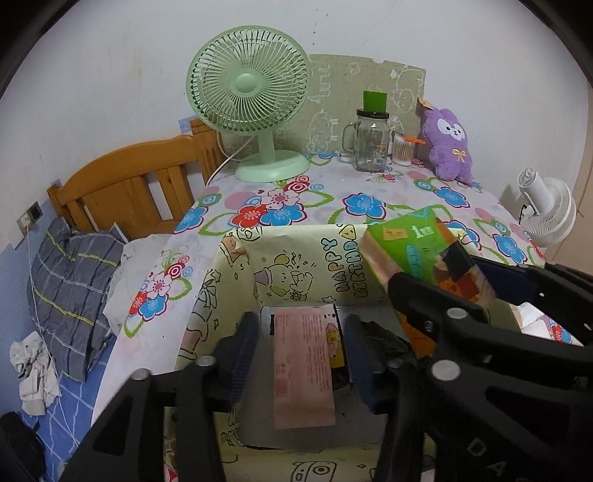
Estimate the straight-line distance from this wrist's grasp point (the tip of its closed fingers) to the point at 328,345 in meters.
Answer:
0.04

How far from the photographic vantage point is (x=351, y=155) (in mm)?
555

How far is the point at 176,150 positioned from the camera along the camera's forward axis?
1.732 feet

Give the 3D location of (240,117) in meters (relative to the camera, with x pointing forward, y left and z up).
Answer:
(0.329, 0.100, 0.244)

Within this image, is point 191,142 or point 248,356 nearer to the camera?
point 248,356

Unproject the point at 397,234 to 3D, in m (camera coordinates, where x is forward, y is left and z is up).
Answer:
(0.106, -0.049, 0.012)

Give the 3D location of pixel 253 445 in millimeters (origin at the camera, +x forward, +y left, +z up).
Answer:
(126, 34, -139)

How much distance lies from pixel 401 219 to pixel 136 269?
48.8cm

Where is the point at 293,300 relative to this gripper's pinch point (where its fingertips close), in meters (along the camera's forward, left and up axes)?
(0.074, 0.005, -0.002)

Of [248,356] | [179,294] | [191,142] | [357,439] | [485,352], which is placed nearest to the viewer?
[485,352]

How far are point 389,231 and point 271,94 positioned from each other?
0.33 meters

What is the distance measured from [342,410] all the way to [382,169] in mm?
486

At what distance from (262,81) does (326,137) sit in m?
0.31

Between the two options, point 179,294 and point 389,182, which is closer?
point 179,294

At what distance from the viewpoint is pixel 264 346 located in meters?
0.19

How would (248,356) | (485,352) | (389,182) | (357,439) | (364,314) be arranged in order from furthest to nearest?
(389,182) > (364,314) > (357,439) > (248,356) > (485,352)

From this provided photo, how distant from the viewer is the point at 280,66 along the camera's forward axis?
268 mm

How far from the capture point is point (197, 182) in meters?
0.63

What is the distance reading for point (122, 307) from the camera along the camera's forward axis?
1.107 ft

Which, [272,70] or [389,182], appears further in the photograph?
[389,182]

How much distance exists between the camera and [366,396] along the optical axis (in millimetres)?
66

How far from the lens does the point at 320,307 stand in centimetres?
18.7

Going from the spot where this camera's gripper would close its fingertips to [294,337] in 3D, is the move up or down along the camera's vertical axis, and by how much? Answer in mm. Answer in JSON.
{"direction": "down", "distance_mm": 22}

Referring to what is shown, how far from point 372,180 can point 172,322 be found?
439 millimetres

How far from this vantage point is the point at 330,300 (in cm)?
20.2

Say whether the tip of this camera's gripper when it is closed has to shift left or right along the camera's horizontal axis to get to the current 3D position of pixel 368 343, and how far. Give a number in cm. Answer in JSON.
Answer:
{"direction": "right", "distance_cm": 2.8}

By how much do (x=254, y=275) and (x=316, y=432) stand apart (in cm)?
13.7
